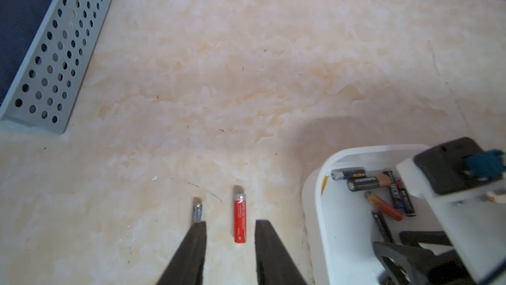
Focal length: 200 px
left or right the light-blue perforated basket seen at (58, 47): left
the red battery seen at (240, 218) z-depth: 8.7 inches
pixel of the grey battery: (196, 213)
